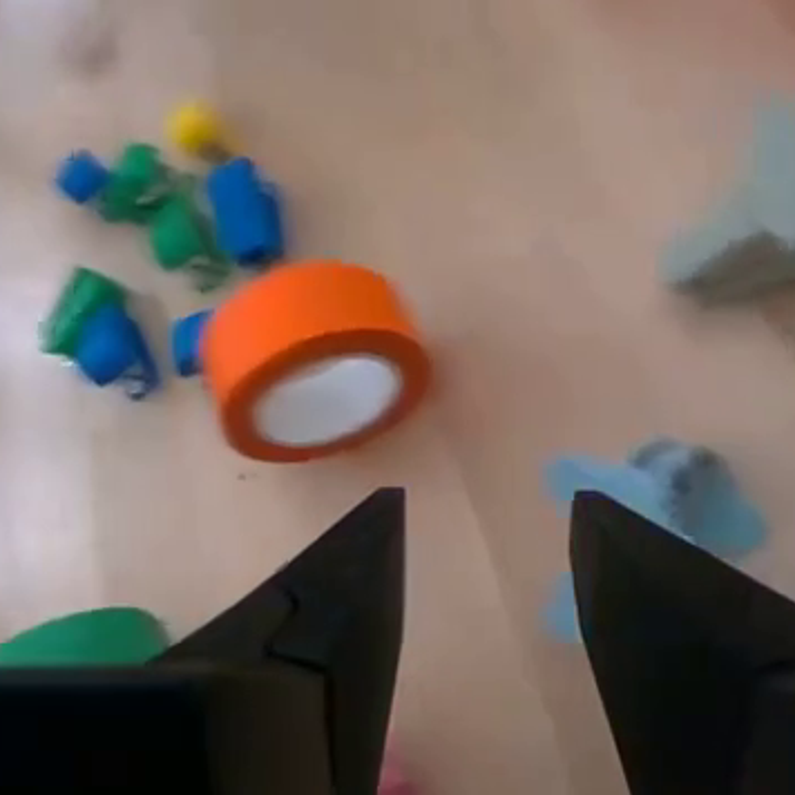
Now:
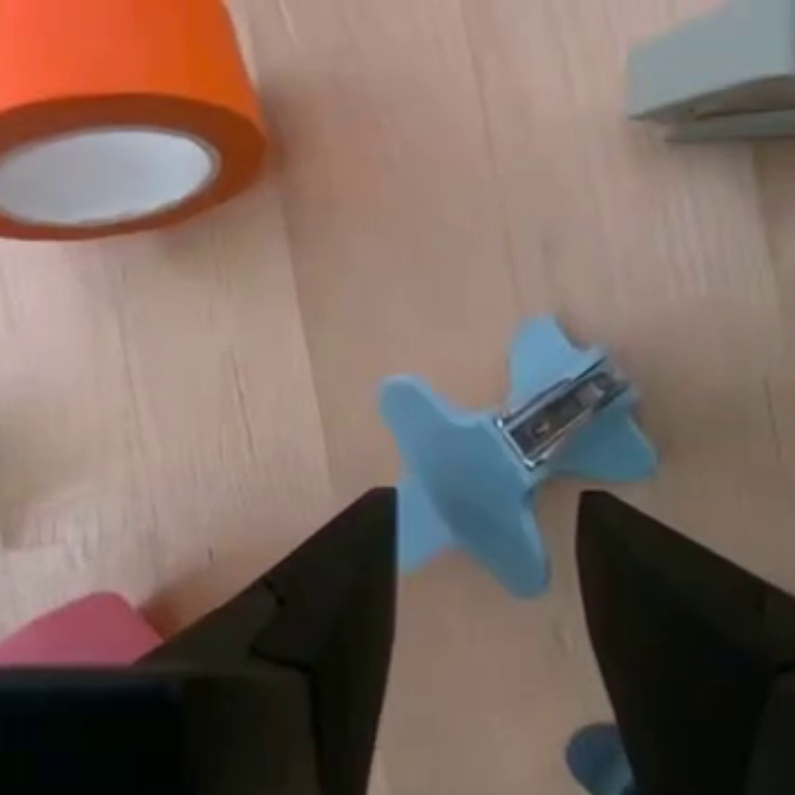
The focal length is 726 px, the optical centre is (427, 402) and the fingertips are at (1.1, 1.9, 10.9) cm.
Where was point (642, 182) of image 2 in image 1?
[693, 339]
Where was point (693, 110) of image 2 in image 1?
[706, 278]
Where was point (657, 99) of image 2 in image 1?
[683, 276]
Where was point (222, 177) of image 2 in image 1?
[404, 390]
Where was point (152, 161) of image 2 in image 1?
[357, 387]
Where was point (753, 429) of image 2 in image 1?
out of view
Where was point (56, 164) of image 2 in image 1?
[300, 397]
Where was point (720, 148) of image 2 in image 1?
[740, 303]
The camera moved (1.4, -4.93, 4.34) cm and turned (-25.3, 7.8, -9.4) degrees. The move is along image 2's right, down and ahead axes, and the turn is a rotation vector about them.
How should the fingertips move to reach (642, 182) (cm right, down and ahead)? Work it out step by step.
Same point in image 1: (693, 339)
Lens distortion: small
Without the rotation = (693, 339) rotated by (25.3, -7.8, 9.4) degrees = (647, 35)
Disparity in y = 35 - 182 = -147 px
Pixels from centre = 35 - 402 = -367 px
Depth = (focal length · move down - pixels from centre · move ahead) / disparity = (726 · (-4.93) - (-367) · 4.34) / (-147) = (-3579.18 - (-1592.78)) / (-147) = -1986.4 / (-147) = 13.5 cm
Right of the camera = (x - centre x) · depth / focal length = (642 - 427) · 13.5 / 726 = 4.0 cm
Down from the camera = (y - centre y) · depth / focal length = (182 - 402) · 13.5 / 726 = -4.1 cm
From the fingertips = (right, down, depth) - fingertips = (4.0, -4.1, 13.5) - (1.1, 1.9, 10.9) = (2.9, -6.0, 2.6) cm
If I closed now, would that point be between the fingertips? no
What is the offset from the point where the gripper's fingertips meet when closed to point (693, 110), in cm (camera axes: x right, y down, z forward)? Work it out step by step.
Same point in image 1: (706, 278)
Lens distortion: small
Without the rotation = (706, 278) rotated by (25.3, -7.8, 9.4) degrees = (682, -38)
Disparity in y = -38 - 110 = -148 px
Pixels from centre = -38 - 402 = -440 px
Depth = (focal length · move down - pixels from centre · move ahead) / disparity = (726 · (-4.93) - (-440) · 4.34) / (-148) = (-3579.18 - (-1909.6)) / (-148) = -1669.58 / (-148) = 11.3 cm
Right of the camera = (x - centre x) · depth / focal length = (693 - 427) · 11.3 / 726 = 4.1 cm
Down from the camera = (y - centre y) · depth / focal length = (110 - 402) · 11.3 / 726 = -4.5 cm
From the fingertips = (right, down, depth) - fingertips = (4.1, -4.5, 11.3) - (1.1, 1.9, 10.9) = (3.0, -6.4, 0.4) cm
If I closed now, would that point be between the fingertips? no
